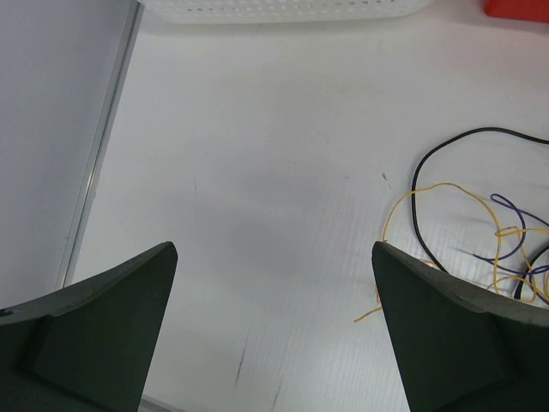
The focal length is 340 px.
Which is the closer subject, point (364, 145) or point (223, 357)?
point (364, 145)

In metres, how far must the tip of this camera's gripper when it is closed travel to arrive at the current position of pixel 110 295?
0.069

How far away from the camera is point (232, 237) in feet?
1.111

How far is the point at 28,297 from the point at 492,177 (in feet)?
1.684

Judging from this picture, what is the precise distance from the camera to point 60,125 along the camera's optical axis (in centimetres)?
39.1

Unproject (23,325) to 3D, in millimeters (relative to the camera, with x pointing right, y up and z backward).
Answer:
(-45, -20, -64)

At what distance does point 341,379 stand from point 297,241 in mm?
132

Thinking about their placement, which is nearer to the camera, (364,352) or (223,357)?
(364,352)

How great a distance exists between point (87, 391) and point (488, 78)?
1.168ft

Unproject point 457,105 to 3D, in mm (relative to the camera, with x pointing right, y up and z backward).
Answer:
(173, 100, -292)

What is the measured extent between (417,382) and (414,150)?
243mm

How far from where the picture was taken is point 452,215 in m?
0.289

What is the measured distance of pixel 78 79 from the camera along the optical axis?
0.395m

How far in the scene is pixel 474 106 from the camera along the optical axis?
28.9 cm

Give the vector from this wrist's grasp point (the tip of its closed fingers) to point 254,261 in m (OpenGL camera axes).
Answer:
(-0.009, -0.027, -0.182)

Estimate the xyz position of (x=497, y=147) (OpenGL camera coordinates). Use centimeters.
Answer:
(20.2, 6.1, -28.2)

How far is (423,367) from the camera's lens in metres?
0.098

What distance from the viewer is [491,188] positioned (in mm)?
282

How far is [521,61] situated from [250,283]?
0.316 m

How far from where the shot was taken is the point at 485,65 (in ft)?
0.944

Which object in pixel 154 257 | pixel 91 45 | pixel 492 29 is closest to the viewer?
pixel 154 257

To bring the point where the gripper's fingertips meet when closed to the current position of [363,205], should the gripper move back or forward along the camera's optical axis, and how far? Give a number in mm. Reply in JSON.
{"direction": "forward", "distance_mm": 159}

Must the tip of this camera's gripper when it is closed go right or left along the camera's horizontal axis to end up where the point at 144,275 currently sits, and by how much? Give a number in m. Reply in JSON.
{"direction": "left", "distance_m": 0.040}

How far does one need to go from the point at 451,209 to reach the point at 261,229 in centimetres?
17.4

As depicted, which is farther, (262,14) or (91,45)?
(91,45)

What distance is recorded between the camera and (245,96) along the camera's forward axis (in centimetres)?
34.3

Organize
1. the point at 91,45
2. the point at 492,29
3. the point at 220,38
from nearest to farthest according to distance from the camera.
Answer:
the point at 492,29
the point at 220,38
the point at 91,45
